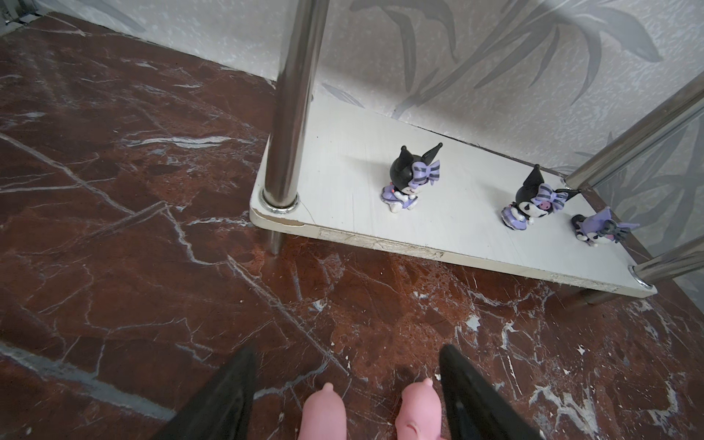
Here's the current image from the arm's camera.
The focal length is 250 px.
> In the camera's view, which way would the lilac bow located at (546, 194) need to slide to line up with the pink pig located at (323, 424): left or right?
left
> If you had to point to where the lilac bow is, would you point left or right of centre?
right
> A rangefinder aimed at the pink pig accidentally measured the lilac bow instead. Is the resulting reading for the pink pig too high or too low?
too high
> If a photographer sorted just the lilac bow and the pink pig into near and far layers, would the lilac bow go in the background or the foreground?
the background
